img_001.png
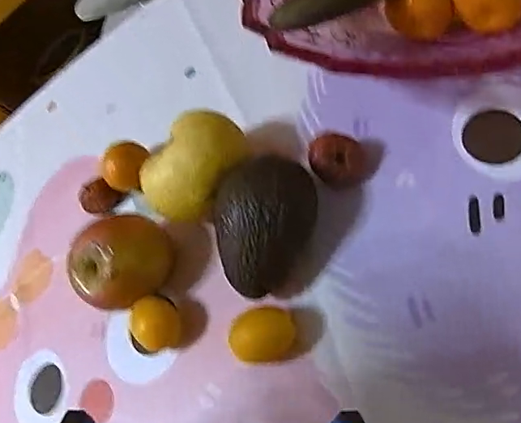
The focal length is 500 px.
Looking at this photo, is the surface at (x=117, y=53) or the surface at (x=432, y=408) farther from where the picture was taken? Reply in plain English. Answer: The surface at (x=117, y=53) is deeper.
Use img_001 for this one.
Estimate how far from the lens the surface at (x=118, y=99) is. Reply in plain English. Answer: 457 mm, roughly.
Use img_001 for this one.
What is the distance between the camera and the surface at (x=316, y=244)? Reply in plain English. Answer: About 289 mm from the camera.
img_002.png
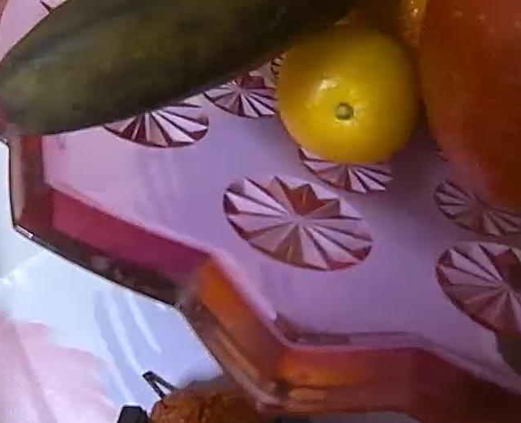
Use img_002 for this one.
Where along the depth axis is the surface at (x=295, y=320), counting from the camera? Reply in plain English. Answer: Roughly 63 mm.
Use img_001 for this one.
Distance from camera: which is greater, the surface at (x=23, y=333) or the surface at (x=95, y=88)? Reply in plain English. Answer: It's the surface at (x=95, y=88).
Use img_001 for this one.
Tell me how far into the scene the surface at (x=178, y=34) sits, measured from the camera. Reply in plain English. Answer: I'd estimate 459 mm.
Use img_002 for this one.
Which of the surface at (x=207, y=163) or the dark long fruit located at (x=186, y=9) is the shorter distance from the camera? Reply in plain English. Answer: The dark long fruit located at (x=186, y=9) is closer.
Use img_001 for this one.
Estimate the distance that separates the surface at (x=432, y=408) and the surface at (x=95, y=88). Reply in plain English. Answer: Best guess: 433 mm.
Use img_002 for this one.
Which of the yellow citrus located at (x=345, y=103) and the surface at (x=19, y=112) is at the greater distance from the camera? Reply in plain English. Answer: That would be the yellow citrus located at (x=345, y=103).
